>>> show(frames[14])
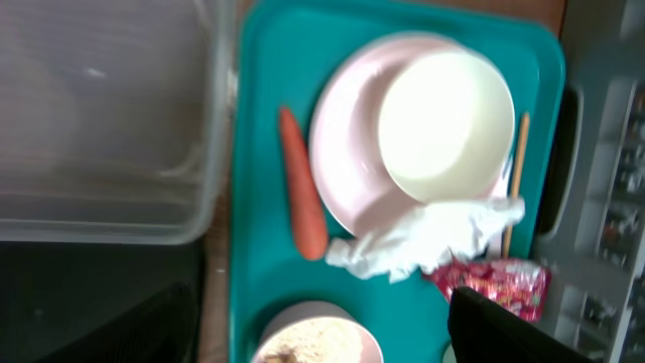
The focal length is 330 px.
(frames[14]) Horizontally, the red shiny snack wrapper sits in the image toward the right.
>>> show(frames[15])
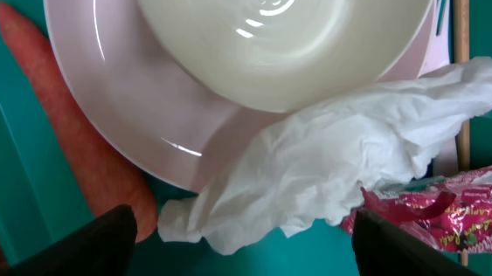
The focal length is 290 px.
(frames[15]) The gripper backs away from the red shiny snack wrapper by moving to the left.
